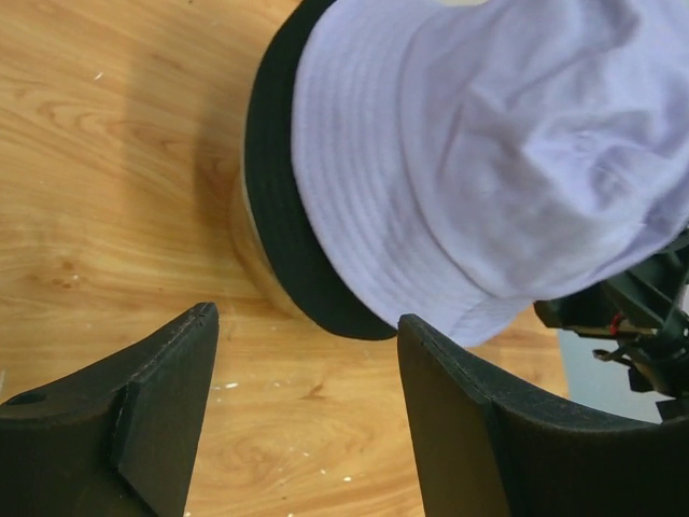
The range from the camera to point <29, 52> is 0.26 metres.
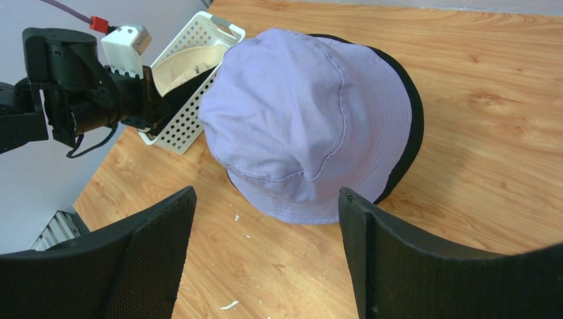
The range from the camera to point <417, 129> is 0.32 metres.
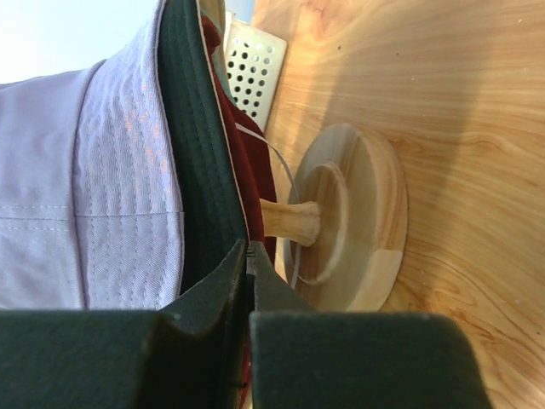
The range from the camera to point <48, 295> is 0.18 metres.
